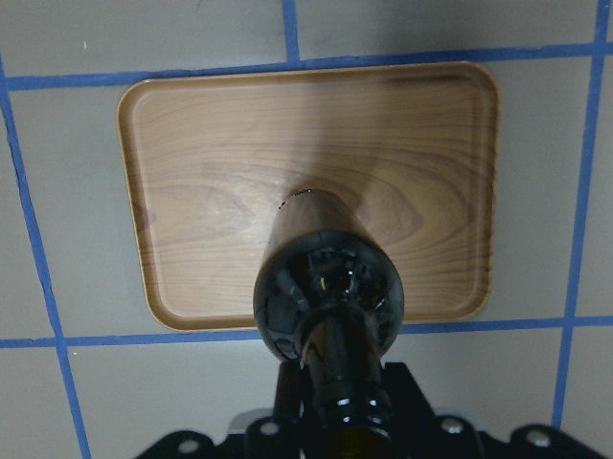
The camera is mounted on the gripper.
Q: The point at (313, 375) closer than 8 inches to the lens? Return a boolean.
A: true
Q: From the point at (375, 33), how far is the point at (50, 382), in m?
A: Straight line: 0.445 meters.
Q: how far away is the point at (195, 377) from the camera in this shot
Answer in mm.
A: About 435 millimeters.
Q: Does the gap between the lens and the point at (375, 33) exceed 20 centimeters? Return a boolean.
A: true
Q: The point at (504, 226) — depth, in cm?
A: Roughly 38.8 centimeters.
